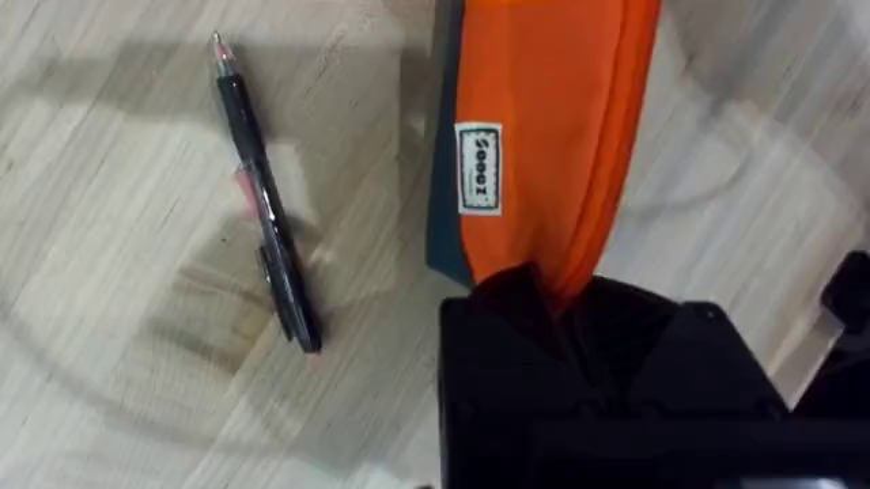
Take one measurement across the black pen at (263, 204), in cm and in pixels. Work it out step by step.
Physical span ≈ 14.6 cm
Edges: (214, 33), (307, 353)
Span in pixels = √((307 − 214)² + (353 − 33)²) = 333 px
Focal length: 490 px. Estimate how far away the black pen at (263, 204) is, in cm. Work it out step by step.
Depth = focal length × physical span ÷ span in pixels = 490 × 14.6 ÷ 333 = 21.5 cm
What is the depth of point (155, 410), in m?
0.228
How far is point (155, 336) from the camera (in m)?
0.222
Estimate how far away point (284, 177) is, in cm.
22.7
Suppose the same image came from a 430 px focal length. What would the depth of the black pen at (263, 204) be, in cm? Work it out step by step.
Depth = focal length × physical span ÷ span in pixels = 430 × 14.6 ÷ 333 = 18.9 cm
